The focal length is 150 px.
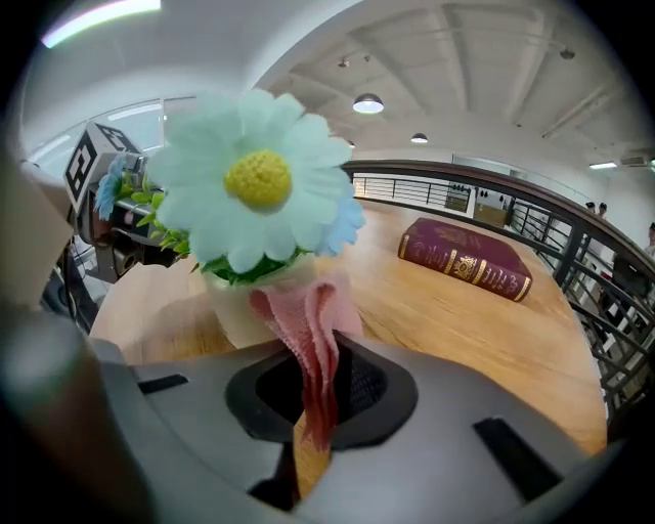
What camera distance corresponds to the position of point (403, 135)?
4.091 m

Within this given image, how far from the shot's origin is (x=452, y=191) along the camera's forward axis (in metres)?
4.107

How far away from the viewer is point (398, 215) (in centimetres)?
52.2

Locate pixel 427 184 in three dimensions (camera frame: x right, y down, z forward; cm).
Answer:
(335.7, -250.3, 451.2)

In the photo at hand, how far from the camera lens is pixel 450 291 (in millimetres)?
181

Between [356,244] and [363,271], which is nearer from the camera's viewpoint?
[363,271]

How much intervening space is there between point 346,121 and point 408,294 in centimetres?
618.6

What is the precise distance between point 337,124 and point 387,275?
6244 mm

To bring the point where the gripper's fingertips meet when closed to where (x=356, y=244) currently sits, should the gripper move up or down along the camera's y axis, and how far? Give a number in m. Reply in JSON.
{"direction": "up", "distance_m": 0.081}

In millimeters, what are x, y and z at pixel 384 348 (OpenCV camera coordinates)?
(32, 52, 79)

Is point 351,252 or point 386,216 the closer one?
point 351,252

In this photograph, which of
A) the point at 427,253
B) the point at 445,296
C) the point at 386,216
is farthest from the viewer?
the point at 386,216

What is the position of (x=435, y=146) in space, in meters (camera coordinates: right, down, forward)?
(3.516, -3.674, 3.883)

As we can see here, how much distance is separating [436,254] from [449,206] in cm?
570.7

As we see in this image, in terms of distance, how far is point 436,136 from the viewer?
3.576 metres

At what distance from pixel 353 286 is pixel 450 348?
132 millimetres

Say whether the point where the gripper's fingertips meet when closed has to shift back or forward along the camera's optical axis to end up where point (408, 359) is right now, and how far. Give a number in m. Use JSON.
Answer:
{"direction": "back", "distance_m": 0.040}

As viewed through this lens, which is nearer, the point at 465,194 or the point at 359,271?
the point at 359,271

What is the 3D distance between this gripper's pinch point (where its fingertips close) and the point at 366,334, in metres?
0.057

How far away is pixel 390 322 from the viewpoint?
148 mm

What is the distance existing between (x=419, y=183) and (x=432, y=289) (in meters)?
5.969

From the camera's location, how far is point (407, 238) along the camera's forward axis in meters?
0.239

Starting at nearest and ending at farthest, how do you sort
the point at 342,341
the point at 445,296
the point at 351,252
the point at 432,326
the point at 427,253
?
1. the point at 342,341
2. the point at 432,326
3. the point at 445,296
4. the point at 427,253
5. the point at 351,252

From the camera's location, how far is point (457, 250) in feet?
0.640

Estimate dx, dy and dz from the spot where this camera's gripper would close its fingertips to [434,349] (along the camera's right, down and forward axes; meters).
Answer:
(0.105, 0.032, 0.009)

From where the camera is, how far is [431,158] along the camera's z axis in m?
4.253

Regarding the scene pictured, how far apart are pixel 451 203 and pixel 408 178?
5.632 feet
